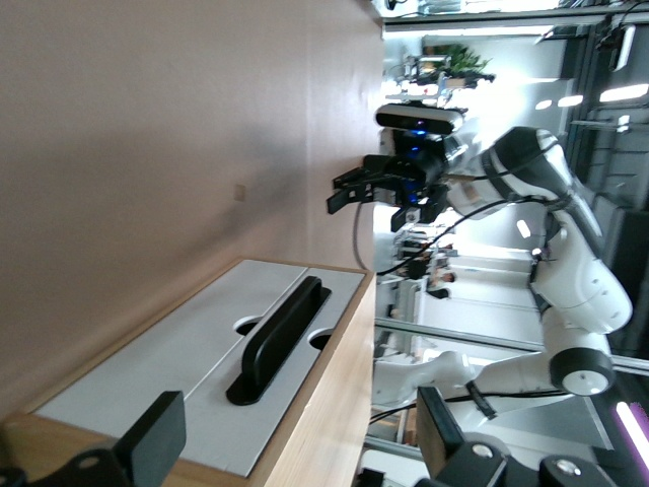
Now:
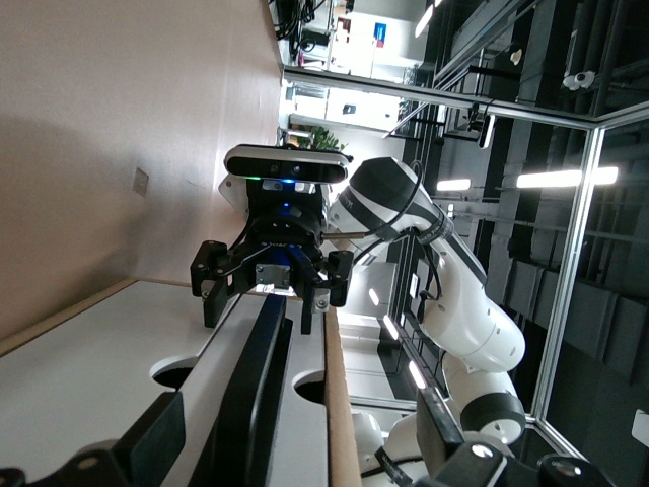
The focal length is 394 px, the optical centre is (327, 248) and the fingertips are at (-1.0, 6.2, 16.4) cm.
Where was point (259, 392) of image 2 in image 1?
[264, 344]
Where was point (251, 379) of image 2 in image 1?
[263, 337]
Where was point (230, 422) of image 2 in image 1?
[246, 359]
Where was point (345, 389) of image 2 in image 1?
[339, 339]
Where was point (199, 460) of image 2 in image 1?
[237, 378]
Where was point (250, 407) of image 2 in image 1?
[256, 352]
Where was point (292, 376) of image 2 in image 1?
[311, 331]
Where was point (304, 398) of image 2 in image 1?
[312, 346]
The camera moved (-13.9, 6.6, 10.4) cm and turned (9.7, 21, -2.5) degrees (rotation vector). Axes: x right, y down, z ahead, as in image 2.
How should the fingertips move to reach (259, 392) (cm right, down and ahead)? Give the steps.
Same point in image 1: (264, 344)
Lens distortion: small
With the camera's turn undone = (264, 344) rotated by (-9.7, -21, 2.5) degrees = (81, 433)
Disparity in x = 81 - 259 = -178 px
Pixels from centre = 81 - 327 = -246 px
Depth = (focal length * move right - pixels from centre * move ahead) / disparity = (394 * (-13.9) - (-246) * 10.4) / (-178) = (-5476.6 - (-2558.4)) / (-178) = -2918.2 / (-178) = 16.4 cm
Right of the camera = (x - centre x) * depth / focal length = (259 - 327) * 16.4 / 394 = -2.8 cm
Down from the camera = (y - centre y) * depth / focal length = (392 - 248) * 16.4 / 394 = 6.0 cm
Offset = (right, down, depth) - fingertips = (-2.8, 6.0, 16.4) - (-1.0, 6.2, 16.4) = (-1.8, -0.2, 0.0) cm
Would closing now pinch that exact spot? yes
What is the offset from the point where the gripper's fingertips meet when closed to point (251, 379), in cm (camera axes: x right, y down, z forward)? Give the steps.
Same point in image 1: (263, 337)
Lens distortion: small
With the camera's turn undone = (263, 337) rotated by (-9.7, -21, 2.5) degrees = (81, 424)
Disparity in x = 81 - 251 = -170 px
Pixels from centre = 81 - 327 = -246 px
Depth = (focal length * move right - pixels from centre * move ahead) / disparity = (394 * (-13.9) - (-246) * 10.4) / (-170) = (-5476.6 - (-2558.4)) / (-170) = -2918.2 / (-170) = 17.2 cm
Right of the camera = (x - centre x) * depth / focal length = (251 - 327) * 17.2 / 394 = -3.3 cm
Down from the camera = (y - centre y) * depth / focal length = (379 - 248) * 17.2 / 394 = 5.7 cm
Offset = (right, down, depth) - fingertips = (-3.3, 5.7, 17.2) - (-1.0, 6.2, 16.4) = (-2.3, -0.5, 0.8) cm
Would closing now pinch that exact spot? maybe
